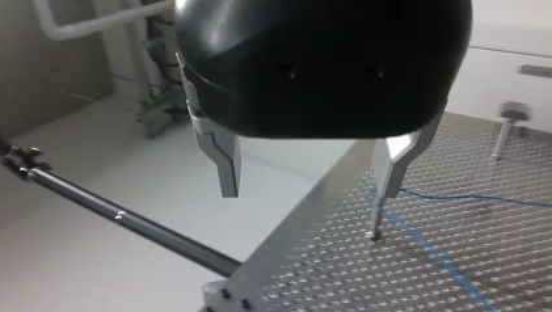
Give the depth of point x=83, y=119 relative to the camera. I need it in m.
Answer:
2.46 m
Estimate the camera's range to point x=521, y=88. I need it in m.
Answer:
1.05 m
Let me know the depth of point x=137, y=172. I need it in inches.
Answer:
77 in
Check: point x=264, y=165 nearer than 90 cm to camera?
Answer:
no
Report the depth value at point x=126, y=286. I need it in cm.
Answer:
139 cm
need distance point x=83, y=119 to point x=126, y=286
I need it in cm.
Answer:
142 cm
